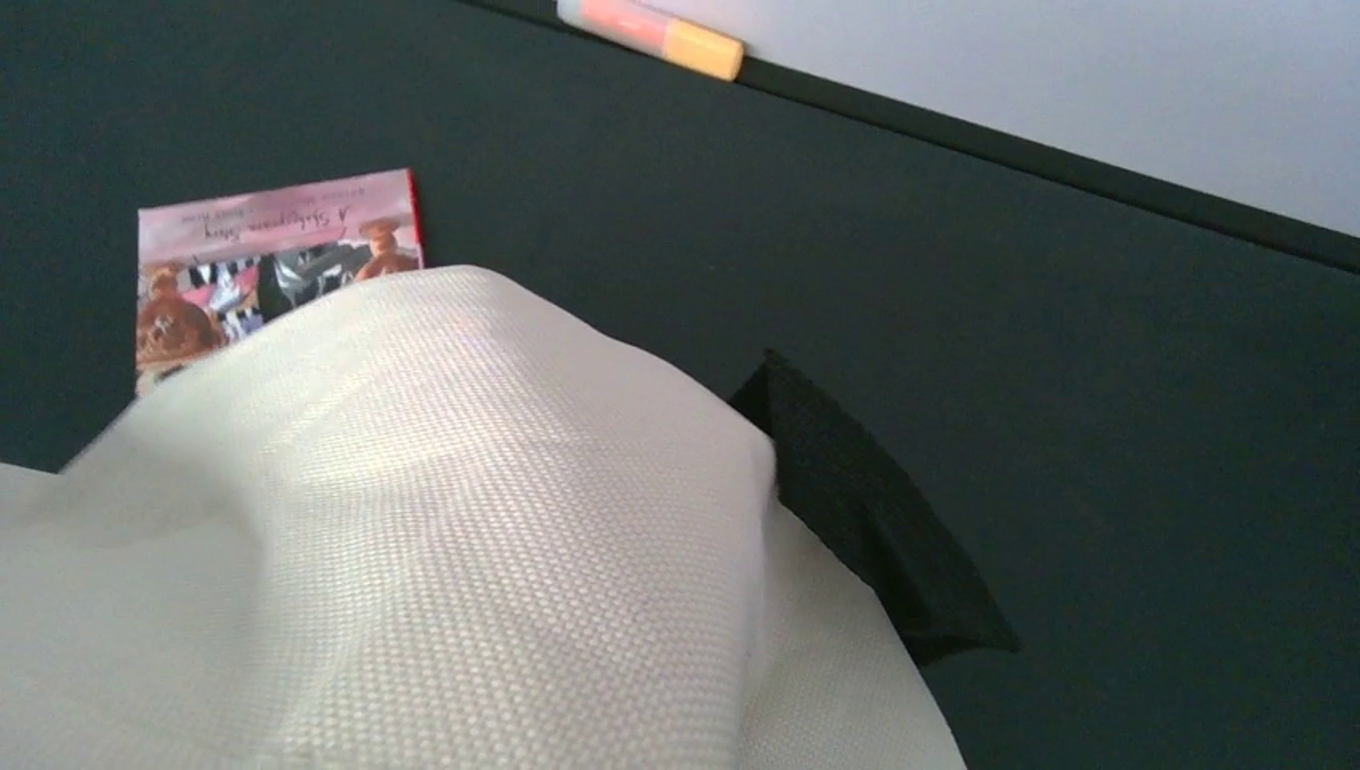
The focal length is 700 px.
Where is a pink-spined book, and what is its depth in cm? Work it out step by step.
Pixel: (242, 255)
Opposite edges: (139, 302), (423, 258)
Size in pixels = sqrt((423 - 139)^2 + (302 - 258)^2) = 287 px
Physical size: about 13.0 cm
Depth = focal length * physical size / size in pixels = 700 * 13.0 / 287 = 31.7 cm
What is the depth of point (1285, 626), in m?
0.276
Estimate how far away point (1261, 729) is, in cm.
26.2
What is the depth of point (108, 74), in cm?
38.4
